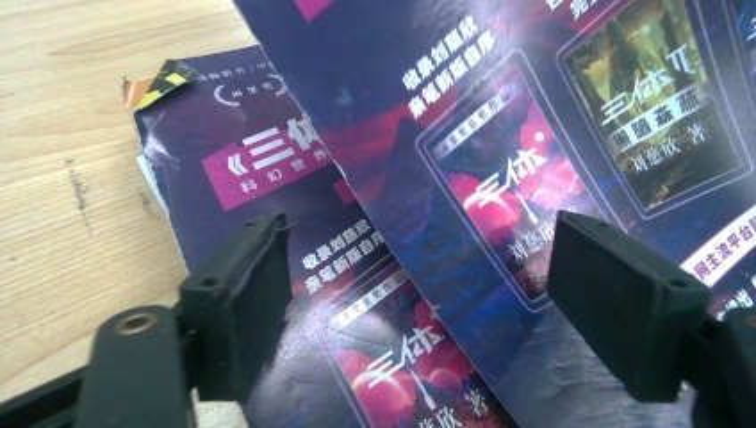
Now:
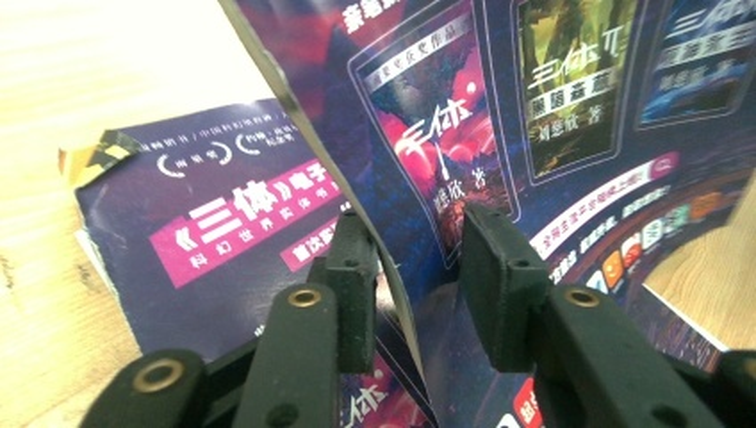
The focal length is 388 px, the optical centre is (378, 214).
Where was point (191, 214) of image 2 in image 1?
[244, 142]
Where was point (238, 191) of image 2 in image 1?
[292, 122]
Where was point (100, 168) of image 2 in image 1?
[159, 93]
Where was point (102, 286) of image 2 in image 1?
[161, 213]
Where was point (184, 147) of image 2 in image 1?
[240, 78]
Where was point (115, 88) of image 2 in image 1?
[181, 32]
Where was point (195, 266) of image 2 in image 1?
[245, 191]
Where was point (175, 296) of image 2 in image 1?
[224, 218]
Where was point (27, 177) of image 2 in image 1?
[100, 111]
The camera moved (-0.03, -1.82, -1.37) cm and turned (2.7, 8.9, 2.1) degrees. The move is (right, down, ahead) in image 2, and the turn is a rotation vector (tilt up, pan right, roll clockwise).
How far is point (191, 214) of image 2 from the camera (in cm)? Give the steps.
Same point in image 1: (244, 142)
Lens distortion: small
Corrected for the turn = (244, 142) rotated by (-2.7, -8.9, -2.1) degrees = (171, 163)
Disparity in y = 163 - 214 = -51 px
Pixels from centre = 163 - 214 = -51 px
Depth = (focal length * move down - pixels from centre * move ahead) / disparity = (388 * (-1.82) - (-51) * (-1.37)) / (-51) = (-706.16 - 69.87) / (-51) = -776.03 / (-51) = 15.2 cm
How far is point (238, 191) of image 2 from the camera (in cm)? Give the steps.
Same point in image 1: (292, 122)
Lens distortion: small
Corrected for the turn = (292, 122) rotated by (-2.7, -8.9, -2.1) degrees = (224, 142)
Disparity in y = 142 - 191 = -49 px
Pixels from centre = 142 - 214 = -72 px
Depth = (focal length * move down - pixels from centre * move ahead) / disparity = (388 * (-1.82) - (-72) * (-1.37)) / (-49) = (-706.16 - 98.64) / (-49) = -804.8 / (-49) = 16.4 cm
